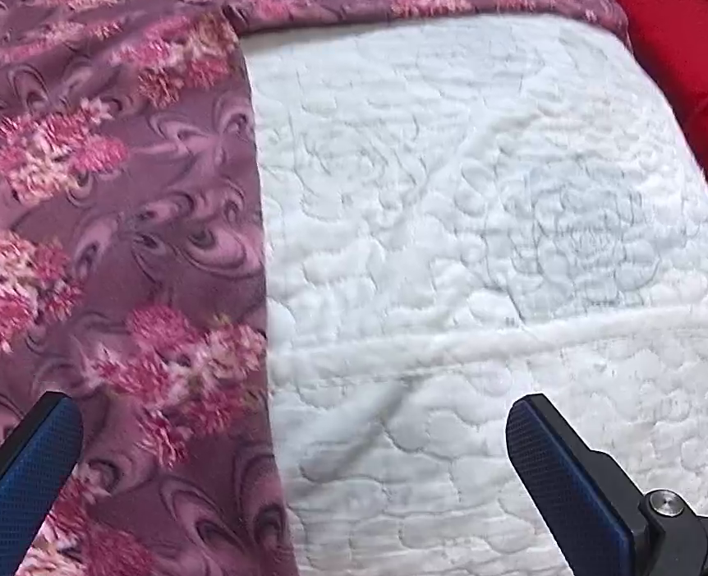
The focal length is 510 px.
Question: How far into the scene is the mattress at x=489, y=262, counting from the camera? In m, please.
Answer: 0.236 meters

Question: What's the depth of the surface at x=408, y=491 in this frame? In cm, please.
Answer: 18.4 centimeters

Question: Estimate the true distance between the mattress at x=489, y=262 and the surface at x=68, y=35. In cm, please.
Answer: 28.9 centimeters

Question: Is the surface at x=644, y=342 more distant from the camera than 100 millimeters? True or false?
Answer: True

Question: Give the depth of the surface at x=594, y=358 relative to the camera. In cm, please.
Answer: 22.4 centimeters

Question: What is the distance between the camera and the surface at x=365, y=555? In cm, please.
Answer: 17.2 centimeters

